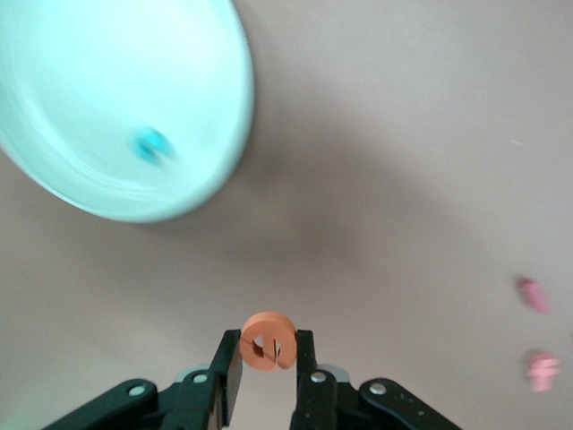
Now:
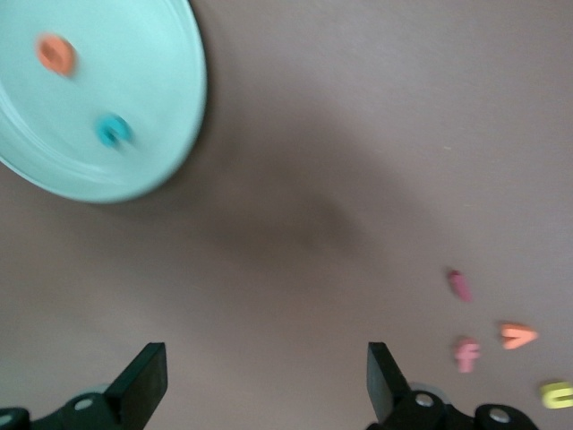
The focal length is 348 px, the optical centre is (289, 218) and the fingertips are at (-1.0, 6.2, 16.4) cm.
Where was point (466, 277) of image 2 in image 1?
[542, 285]
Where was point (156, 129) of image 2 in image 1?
[196, 141]
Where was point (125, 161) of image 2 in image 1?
[164, 177]
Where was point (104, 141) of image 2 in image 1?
[140, 155]
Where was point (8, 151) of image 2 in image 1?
[44, 171]
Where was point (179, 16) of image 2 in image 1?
[220, 17]
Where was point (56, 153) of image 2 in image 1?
[91, 171]
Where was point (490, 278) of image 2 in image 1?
[570, 285]
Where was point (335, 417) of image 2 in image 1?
out of view
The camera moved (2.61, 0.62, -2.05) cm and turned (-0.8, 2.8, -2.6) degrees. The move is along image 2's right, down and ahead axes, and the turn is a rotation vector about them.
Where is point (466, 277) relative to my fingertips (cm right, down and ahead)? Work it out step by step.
Match in image 1: (542, 285)
Lens distortion: small
Without the rotation = (542, 285) rotated by (0.8, -2.8, 2.6) degrees = (513, 288)
Shift in x = 513 - 466 = 47 px
Pixels from centre = 513 - 289 = 224 px
Depth = (focal length * move right - pixels from centre * move ahead) / shift = (348 * 2.61 - 224 * (-2.05)) / 47 = (908.28 - (-459.2)) / 47 = 1367.48 / 47 = 29.1 cm
Right of the camera ~ 15.0 cm
Down from the camera ~ 4.9 cm
From the fingertips = (right, down, depth) - fingertips = (15.0, 4.9, 29.1) - (-1.0, 6.2, 16.4) = (16.0, -1.3, 12.7) cm
Between the fingers? no
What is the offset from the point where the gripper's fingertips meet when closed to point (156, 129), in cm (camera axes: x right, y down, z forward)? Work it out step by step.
Match in image 1: (196, 141)
Lens distortion: small
Without the rotation = (196, 141) rotated by (0.8, -2.8, 2.6) degrees = (181, 130)
Shift in x = 181 - 156 = 25 px
Pixels from centre = 181 - 289 = -108 px
Depth = (focal length * move right - pixels from centre * move ahead) / shift = (348 * 2.61 - (-108) * (-2.05)) / 25 = (908.28 - 221.4) / 25 = 686.88 / 25 = 27.5 cm
Right of the camera = (x - centre x) * depth / focal length = (156 - 289) * 27.5 / 348 = -10.5 cm
Down from the camera = (y - centre y) * depth / focal length = (129 - 218) * 27.5 / 348 = -7.0 cm
From the fingertips = (right, down, depth) - fingertips = (-10.5, -7.0, 27.5) - (-1.0, 6.2, 16.4) = (-9.5, -13.2, 11.1) cm
Between the fingers? no
